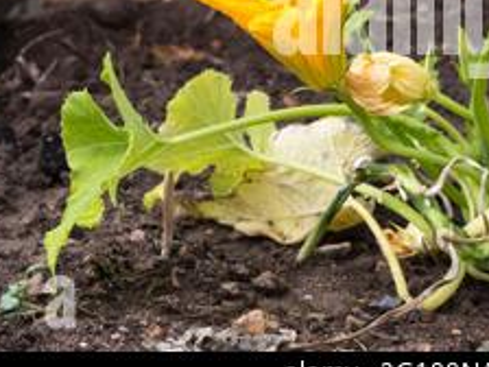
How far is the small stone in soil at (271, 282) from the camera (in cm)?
221.1
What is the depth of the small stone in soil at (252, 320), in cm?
208.6
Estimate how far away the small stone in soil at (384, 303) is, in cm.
214.9
